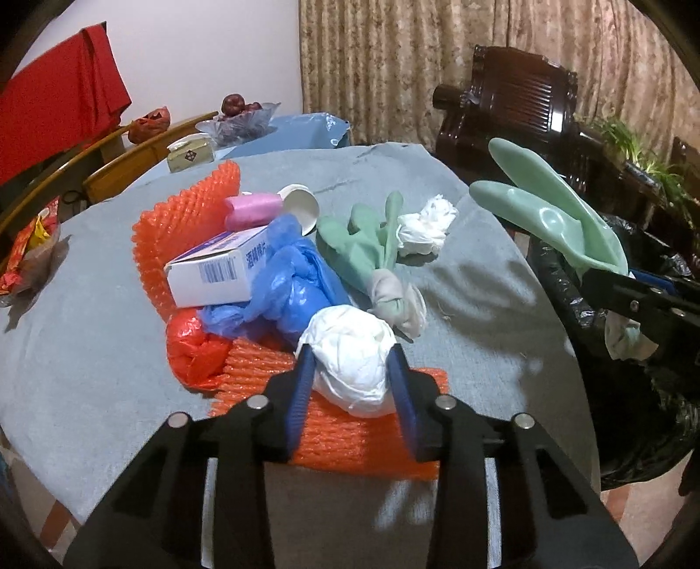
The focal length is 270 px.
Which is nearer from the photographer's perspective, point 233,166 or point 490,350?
point 490,350

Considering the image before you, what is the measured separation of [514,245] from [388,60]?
218.0 centimetres

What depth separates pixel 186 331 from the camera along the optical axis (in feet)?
0.454

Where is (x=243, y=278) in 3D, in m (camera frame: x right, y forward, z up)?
(-0.060, 0.141, 0.005)

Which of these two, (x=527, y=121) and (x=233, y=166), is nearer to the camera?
(x=233, y=166)

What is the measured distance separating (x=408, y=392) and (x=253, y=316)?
0.095 meters

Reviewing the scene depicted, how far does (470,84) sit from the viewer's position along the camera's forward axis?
1324 millimetres

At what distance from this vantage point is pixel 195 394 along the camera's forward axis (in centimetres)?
15.3

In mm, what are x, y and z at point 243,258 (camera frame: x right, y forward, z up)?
(-61, 141, 16)

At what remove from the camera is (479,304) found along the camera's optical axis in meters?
0.189

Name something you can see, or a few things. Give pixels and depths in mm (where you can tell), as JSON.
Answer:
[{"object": "white wad", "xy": [350, 359], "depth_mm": 111}, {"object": "table", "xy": [473, 280], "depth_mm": 207}, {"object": "grey tablecloth", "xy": [88, 332]}]

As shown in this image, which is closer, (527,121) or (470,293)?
(470,293)

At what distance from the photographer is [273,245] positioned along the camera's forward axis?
16.5 centimetres

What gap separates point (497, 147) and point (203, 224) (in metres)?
0.208

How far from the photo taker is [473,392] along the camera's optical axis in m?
0.145

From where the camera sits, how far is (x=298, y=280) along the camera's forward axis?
148 mm

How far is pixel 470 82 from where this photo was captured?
47.95 inches

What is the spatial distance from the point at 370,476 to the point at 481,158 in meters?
1.291
